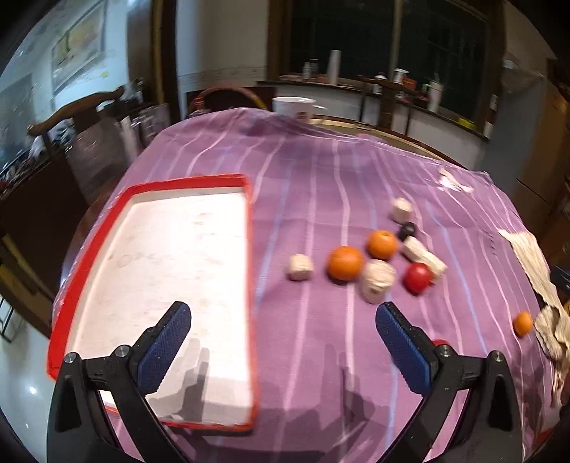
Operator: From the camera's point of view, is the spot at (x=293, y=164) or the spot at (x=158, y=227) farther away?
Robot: The spot at (x=293, y=164)
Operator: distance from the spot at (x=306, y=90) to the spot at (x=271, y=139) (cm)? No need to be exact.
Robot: 121 centimeters
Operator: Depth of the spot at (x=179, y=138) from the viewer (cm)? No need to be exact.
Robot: 38 centimeters
